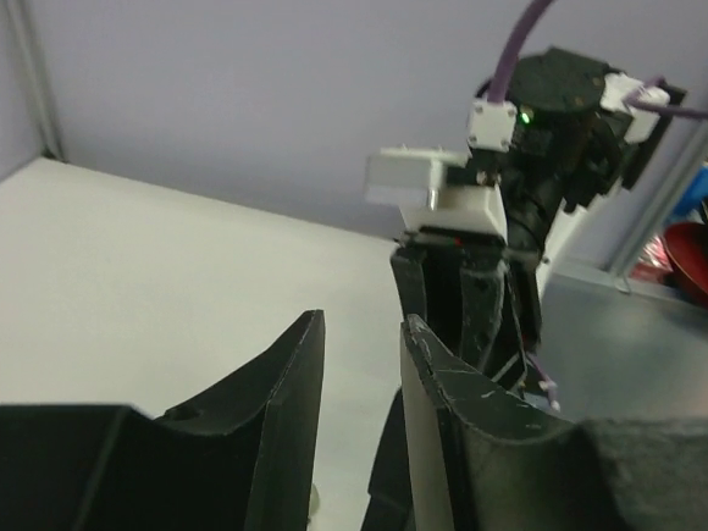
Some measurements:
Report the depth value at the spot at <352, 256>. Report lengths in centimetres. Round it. about 74 cm
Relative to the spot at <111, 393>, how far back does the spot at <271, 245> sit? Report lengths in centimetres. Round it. about 23 cm
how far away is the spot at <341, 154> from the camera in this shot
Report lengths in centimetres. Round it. about 77 cm
